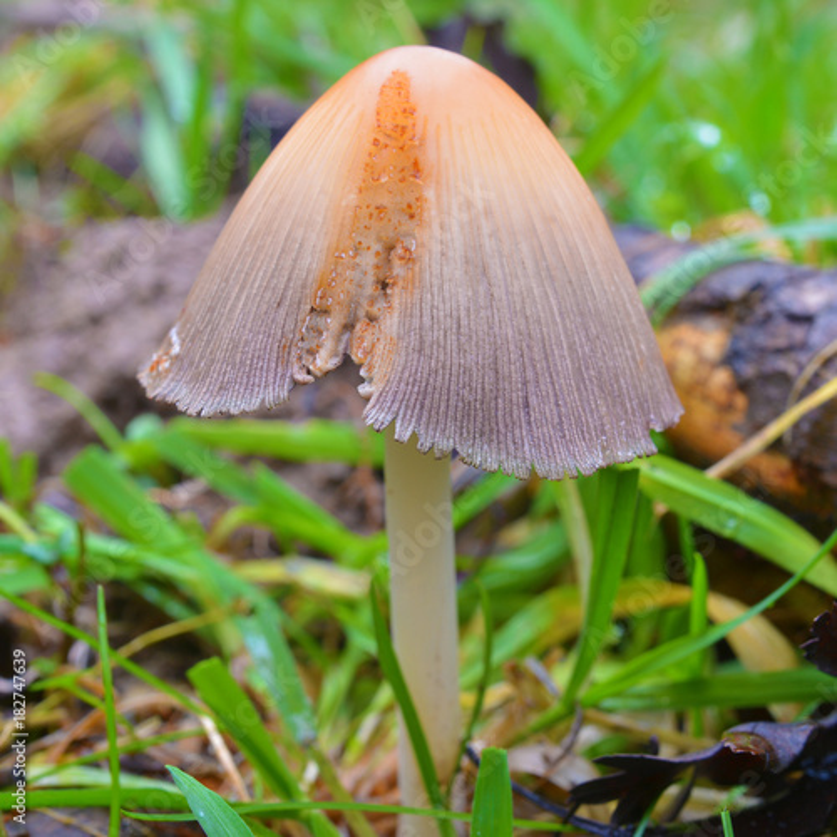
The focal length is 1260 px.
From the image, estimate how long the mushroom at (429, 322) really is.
Around 6.9 centimetres

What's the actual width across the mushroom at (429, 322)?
Around 4.4 centimetres

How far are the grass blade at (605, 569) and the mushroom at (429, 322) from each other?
Around 3.9 centimetres

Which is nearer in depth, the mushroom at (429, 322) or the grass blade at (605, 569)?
The mushroom

